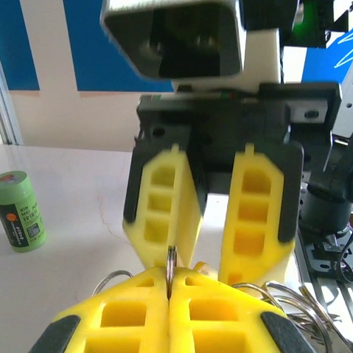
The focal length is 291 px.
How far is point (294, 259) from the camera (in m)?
0.380
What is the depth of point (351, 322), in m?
0.302
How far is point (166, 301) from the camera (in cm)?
7.1
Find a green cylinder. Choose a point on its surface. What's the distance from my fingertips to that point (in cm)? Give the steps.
Where the fingertips would meet: pixel (170, 283), depth ≈ 9.4 cm
Green cylinder: pixel (18, 211), depth ≈ 37.8 cm
Forward = object depth - fingertip depth = 37.8 - 9.4 = 28.4 cm
Right of the fingertips ≈ -19.5 cm
Down from the fingertips ≈ 1.2 cm
Distance = √(forward² + right² + down²) = √(28.4² + (-19.5)² + 1.2²) = 34.5 cm
